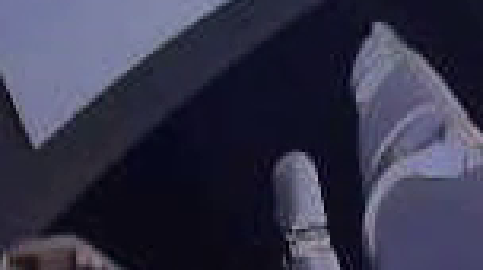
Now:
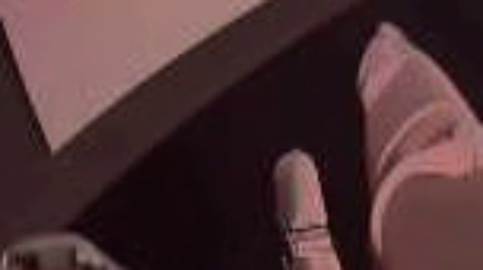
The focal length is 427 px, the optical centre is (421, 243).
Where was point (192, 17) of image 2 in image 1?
[171, 8]
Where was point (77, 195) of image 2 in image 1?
[61, 192]
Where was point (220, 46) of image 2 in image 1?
[203, 36]
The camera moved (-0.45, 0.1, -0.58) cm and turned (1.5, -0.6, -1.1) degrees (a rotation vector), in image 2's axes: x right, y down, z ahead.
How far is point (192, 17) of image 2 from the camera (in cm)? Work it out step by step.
Same point in image 1: (171, 8)
Lens distortion: too large to triangulate
Estimated depth ≈ 22.5 cm
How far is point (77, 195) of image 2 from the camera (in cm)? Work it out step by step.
Same point in image 1: (61, 192)
Lens distortion: too large to triangulate
Estimated depth ≈ 24.3 cm
